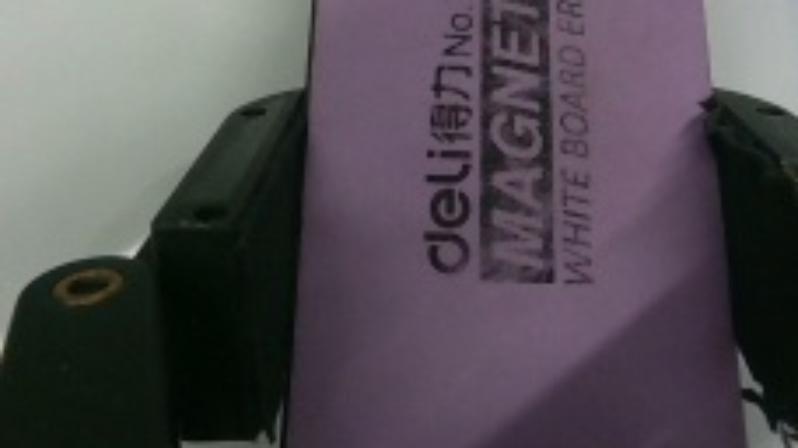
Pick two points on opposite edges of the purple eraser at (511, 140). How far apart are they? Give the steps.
Actual size ≈ 4.3 cm
Endpoints: (309, 140), (701, 140)
Apparent size = 701 − 309 = 392 px
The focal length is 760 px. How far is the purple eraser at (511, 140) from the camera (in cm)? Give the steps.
Distance = focal length × actual size / apparent size = 760 × 4.3 / 392 = 8.3 cm
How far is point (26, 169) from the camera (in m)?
0.128
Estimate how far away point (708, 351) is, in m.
0.078
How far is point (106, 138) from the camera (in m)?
0.129
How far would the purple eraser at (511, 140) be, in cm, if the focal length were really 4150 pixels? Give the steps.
Distance = focal length × actual size / apparent size = 4150 × 4.3 / 392 = 45.5 cm
